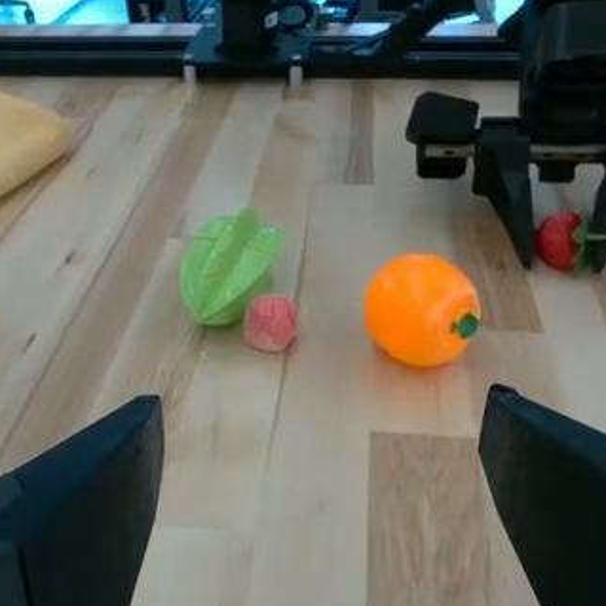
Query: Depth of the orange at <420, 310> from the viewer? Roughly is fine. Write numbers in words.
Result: Twenty-nine centimetres
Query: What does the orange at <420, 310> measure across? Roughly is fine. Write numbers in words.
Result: Six centimetres
